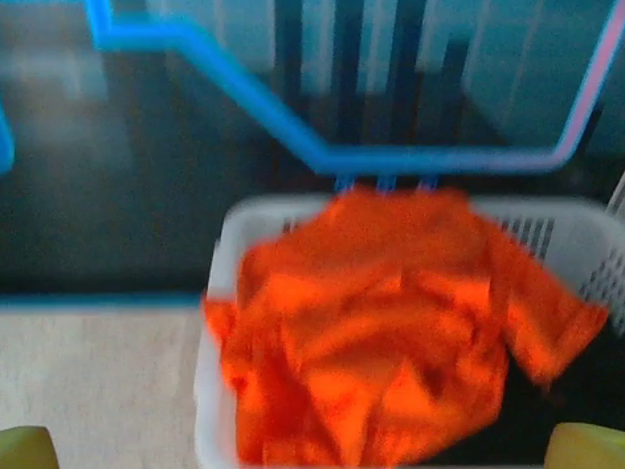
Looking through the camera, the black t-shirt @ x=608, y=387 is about 15 inches away.
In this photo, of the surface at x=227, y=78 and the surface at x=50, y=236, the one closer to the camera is the surface at x=227, y=78.
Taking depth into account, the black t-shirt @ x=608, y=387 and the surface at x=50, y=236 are 19 inches apart.
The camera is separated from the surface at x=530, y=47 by 15 inches.
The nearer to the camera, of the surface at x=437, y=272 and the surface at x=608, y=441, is the surface at x=608, y=441.
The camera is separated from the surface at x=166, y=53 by 15 inches.
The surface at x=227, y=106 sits 16 inches from the camera.
